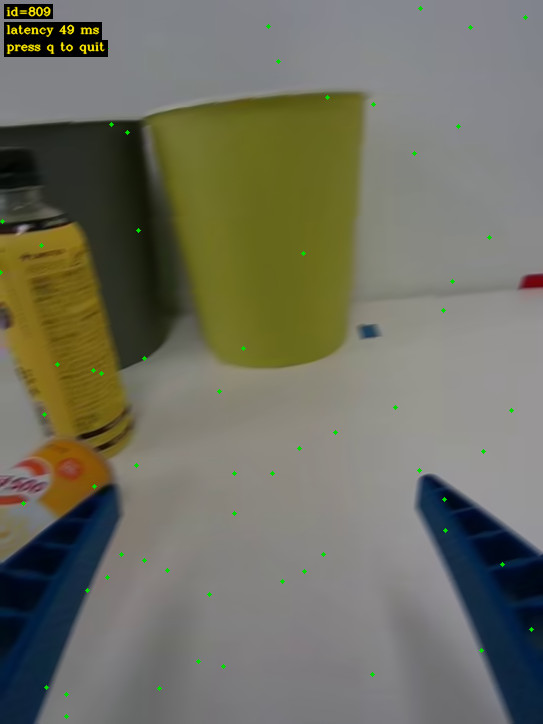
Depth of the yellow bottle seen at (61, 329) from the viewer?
~27.6 centimeters

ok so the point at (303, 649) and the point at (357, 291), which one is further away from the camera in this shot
the point at (357, 291)

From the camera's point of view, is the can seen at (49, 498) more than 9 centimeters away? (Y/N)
Y

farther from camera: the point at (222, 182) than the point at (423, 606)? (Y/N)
Y

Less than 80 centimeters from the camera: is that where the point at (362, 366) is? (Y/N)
Y

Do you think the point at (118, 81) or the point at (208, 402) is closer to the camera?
the point at (208, 402)

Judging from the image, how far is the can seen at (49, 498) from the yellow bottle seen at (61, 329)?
~10.5 centimeters

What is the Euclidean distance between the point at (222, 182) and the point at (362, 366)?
~20.7 centimeters

